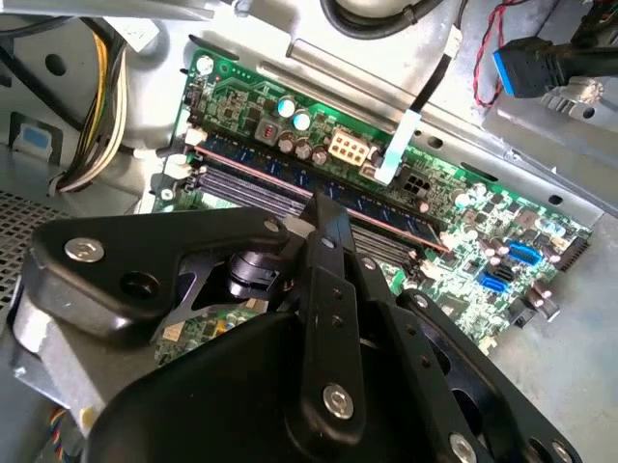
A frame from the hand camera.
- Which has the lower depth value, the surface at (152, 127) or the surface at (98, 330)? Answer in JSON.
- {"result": "surface at (98, 330)"}
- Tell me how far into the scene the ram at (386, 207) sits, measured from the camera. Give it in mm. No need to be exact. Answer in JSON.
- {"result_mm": 203}
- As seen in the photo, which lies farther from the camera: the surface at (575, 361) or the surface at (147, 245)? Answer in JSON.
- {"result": "surface at (575, 361)"}
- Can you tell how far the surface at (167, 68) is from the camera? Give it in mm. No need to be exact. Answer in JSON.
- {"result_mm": 192}
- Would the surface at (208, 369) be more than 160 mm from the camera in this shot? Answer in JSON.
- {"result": false}
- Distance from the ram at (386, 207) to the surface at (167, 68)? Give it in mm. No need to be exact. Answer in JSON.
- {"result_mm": 134}
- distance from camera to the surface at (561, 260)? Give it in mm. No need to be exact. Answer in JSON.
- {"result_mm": 233}
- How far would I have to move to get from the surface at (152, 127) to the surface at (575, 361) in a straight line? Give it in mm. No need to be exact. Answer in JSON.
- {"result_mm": 269}
